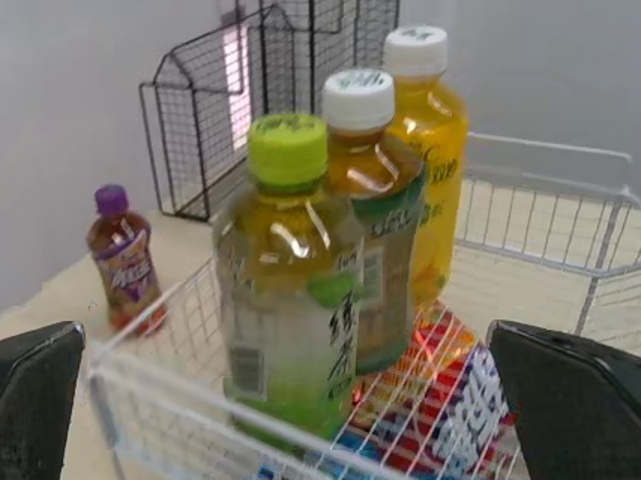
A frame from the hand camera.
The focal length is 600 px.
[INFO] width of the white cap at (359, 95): 1.2 in
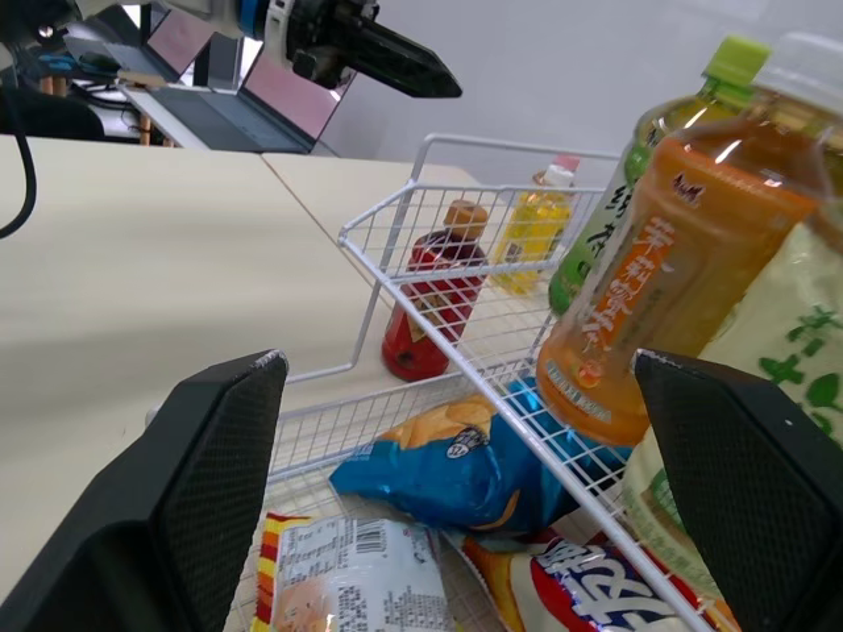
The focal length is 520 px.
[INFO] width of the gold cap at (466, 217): 1.2 in
